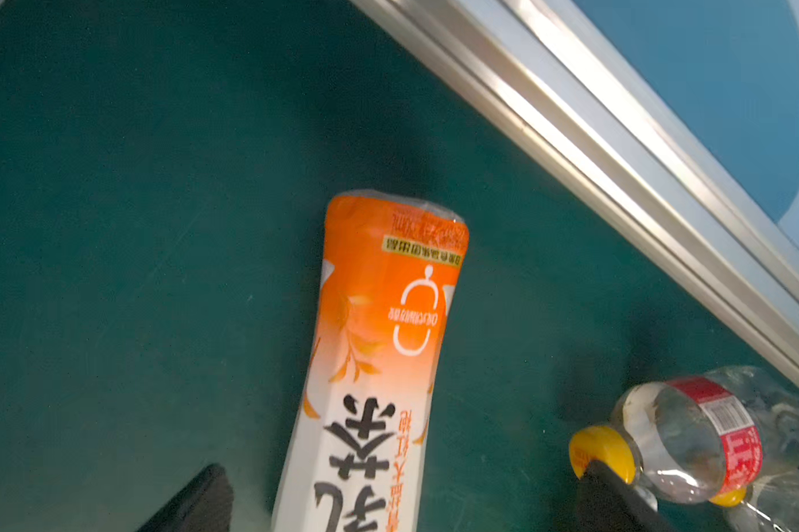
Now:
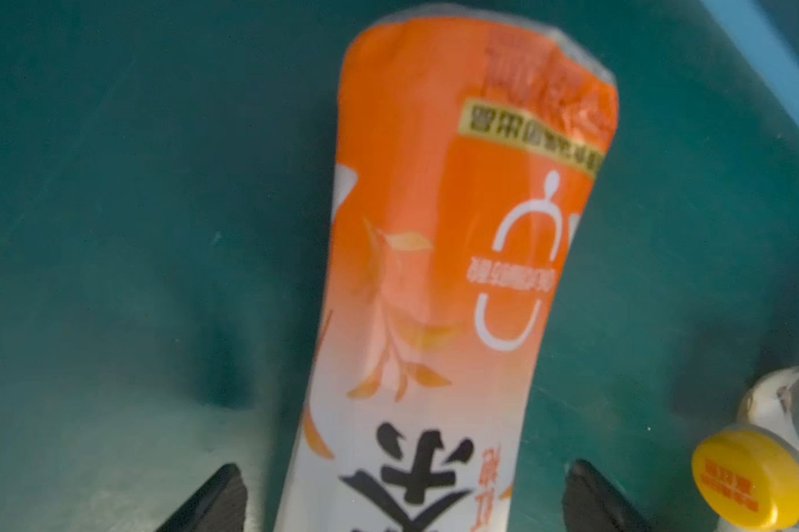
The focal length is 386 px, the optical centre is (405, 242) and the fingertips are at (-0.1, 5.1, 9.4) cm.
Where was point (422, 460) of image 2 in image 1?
[367, 414]
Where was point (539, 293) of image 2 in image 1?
[429, 325]
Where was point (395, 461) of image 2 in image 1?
[353, 415]
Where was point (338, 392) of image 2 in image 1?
[323, 380]
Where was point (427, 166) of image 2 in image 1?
[372, 262]
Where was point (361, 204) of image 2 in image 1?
[336, 281]
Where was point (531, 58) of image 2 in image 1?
[413, 217]
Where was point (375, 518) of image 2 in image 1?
[342, 448]
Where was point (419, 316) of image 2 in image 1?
[364, 336]
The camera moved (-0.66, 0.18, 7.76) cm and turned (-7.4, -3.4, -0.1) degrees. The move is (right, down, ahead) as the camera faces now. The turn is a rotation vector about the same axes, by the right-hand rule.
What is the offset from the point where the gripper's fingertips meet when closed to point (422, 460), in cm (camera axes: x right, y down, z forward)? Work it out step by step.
Same point in image 1: (367, 414)
Lens distortion: small
Corrected for the turn = (367, 414) rotated by (7.4, 3.4, 0.1) degrees = (391, 357)
Disparity in y = 357 - 460 = -103 px
Pixels from centre = 357 - 242 = 115 px
Depth = (focal length × move down - pixels from centre × move ahead) / disparity = (386 × 0.18 - 115 × 7.76) / (-103) = (69.48 - 892.4) / (-103) = -822.92 / (-103) = 8.0 cm
Right of the camera ≈ 0.4 cm
Down from the camera ≈ 4.2 cm
From the fingertips = (right, down, depth) - fingertips = (0.4, 4.2, 8.0) - (-0.1, 5.1, 9.4) = (0.5, -0.9, -1.4) cm
Between the fingers? maybe
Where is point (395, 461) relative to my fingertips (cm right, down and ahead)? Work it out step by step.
Same point in image 1: (353, 415)
Lens distortion: small
Corrected for the turn = (353, 415) rotated by (7.4, 3.4, 0.1) degrees = (378, 357)
Disparity in y = 357 - 461 = -104 px
Pixels from centre = 357 - 242 = 115 px
Depth = (focal length × move down - pixels from centre × move ahead) / disparity = (386 × 0.18 - 115 × 7.76) / (-104) = (69.48 - 892.4) / (-104) = -822.92 / (-104) = 7.9 cm
Right of the camera ≈ -0.2 cm
Down from the camera ≈ 4.2 cm
From the fingertips = (right, down, depth) - fingertips = (-0.2, 4.2, 7.9) - (-0.1, 5.1, 9.4) = (-0.1, -0.9, -1.5) cm
Between the fingers? maybe
